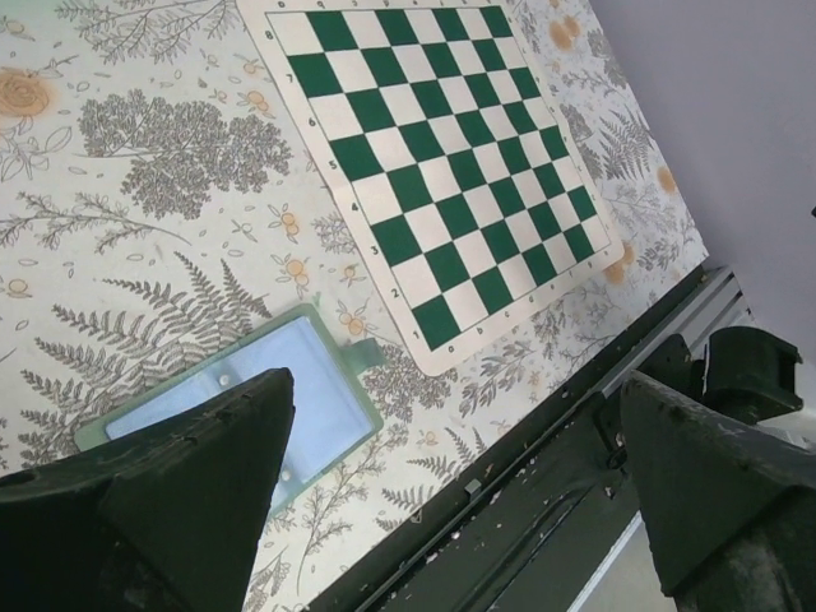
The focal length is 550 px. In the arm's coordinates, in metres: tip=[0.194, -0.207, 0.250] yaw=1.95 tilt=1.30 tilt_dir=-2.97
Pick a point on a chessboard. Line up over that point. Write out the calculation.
Chessboard: at (429, 120)
Where the gripper would land: (218, 452)
Error right in the image ~ 0.136 m
Error up in the image ~ 0.305 m
Image right, in the arm's axes = (cos(yaw), sin(yaw)) = (cos(1.95), sin(1.95)) = (-0.370, 0.929)
Image up, in the arm's axes = (-sin(yaw), cos(yaw)) = (-0.929, -0.370)
Move = error right * image right + error up * image up = 0.136 * (-0.370, 0.929) + 0.305 * (-0.929, -0.370) = (-0.334, 0.013) m
Goal = tip + move = (0.194, -0.207) + (-0.334, 0.013) = (-0.140, -0.194) m
Distance to move = sqrt((-0.334)**2 + 0.013**2) = 0.334 m
Lined up already (within 0.02 m)? 0.334 >= 0.02, so no
